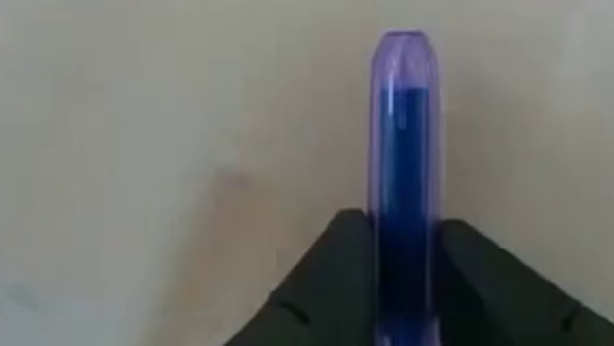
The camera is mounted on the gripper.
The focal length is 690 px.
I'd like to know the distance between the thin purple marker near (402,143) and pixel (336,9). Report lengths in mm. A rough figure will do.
About 26 millimetres.
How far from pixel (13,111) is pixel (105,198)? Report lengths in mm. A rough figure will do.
About 20 millimetres.
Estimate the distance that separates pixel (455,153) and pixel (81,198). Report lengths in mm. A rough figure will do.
About 62 millimetres.
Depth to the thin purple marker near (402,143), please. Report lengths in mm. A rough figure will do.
About 103 millimetres.
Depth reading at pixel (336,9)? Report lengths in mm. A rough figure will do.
About 112 millimetres.
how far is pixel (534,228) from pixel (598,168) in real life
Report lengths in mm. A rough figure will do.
About 16 millimetres.
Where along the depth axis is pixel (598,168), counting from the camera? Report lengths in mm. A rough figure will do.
About 119 millimetres.
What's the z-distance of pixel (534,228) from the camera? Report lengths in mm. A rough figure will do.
About 120 millimetres.
